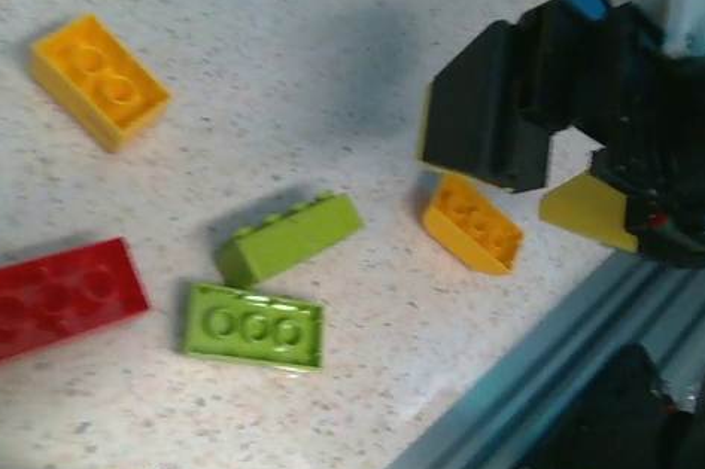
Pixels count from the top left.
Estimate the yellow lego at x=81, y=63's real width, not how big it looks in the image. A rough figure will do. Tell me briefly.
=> About 0.04 meters, judging by the image.
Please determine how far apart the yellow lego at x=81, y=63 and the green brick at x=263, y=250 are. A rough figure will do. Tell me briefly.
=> Roughly 0.11 meters in a straight line.
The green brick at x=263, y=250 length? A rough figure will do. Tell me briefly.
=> Best guess, 0.07 meters.
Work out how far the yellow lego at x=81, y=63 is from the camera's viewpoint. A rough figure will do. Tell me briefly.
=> Looks like 0.24 meters.
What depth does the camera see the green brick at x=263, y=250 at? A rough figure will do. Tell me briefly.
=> 0.25 meters.
